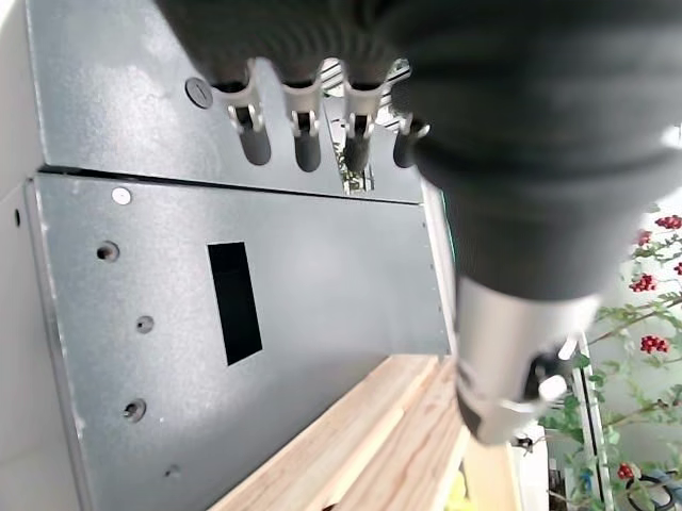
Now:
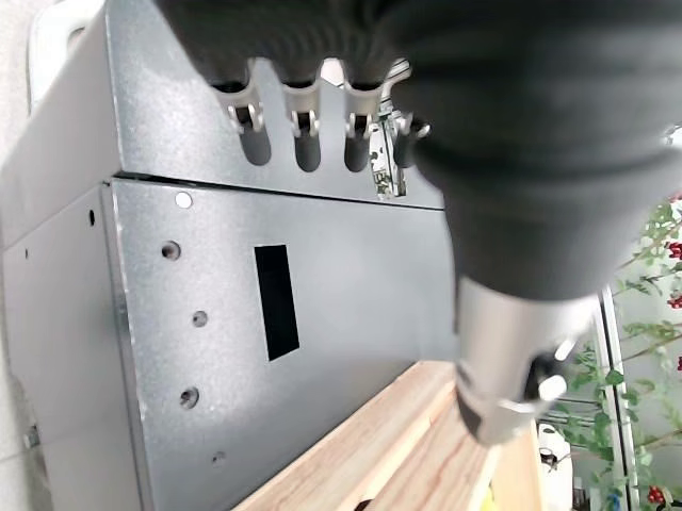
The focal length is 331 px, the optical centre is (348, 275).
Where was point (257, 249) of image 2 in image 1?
[211, 247]
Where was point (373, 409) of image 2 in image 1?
[343, 407]
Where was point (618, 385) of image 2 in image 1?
[585, 368]
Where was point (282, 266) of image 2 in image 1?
[241, 265]
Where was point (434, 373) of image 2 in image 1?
[405, 366]
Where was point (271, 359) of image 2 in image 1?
[229, 363]
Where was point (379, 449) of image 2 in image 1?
[347, 449]
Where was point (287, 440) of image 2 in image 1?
[250, 446]
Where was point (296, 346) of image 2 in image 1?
[259, 348]
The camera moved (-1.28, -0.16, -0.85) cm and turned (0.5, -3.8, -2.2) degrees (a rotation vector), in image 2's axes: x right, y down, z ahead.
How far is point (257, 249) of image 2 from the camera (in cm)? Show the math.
In image 1: (211, 247)
Lens distortion: small
Corrected for the turn = (211, 247) rotated by (-0.5, 3.8, 2.2) degrees = (237, 246)
Shift in x = 237 - 257 = -20 px
Pixels from centre = 237 - 348 = -111 px
Depth = (focal length * move right - pixels from centre * move ahead) / shift = (331 * (-1.28) - (-111) * (-0.85)) / (-20) = (-423.68 - 94.35) / (-20) = -518.03 / (-20) = 25.9 cm
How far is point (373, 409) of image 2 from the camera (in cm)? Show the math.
In image 1: (343, 407)
Lens distortion: small
Corrected for the turn = (343, 407) rotated by (-0.5, 3.8, 2.2) degrees = (360, 411)
Shift in x = 360 - 373 = -13 px
Pixels from centre = 360 - 348 = 12 px
Depth = (focal length * move right - pixels from centre * move ahead) / shift = (331 * (-1.28) - 12 * (-0.85)) / (-13) = (-423.68 - (-10.2)) / (-13) = -413.48 / (-13) = 31.8 cm
